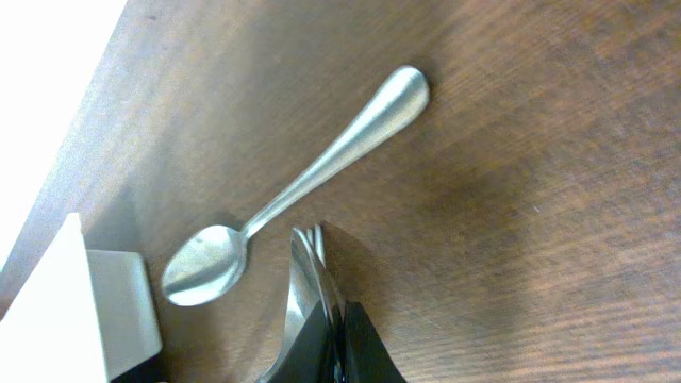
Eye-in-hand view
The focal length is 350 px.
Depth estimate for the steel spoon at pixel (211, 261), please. I'd say 20 cm.
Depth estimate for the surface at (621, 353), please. I'd say 10 cm.
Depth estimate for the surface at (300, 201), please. I'd say 17 cm.
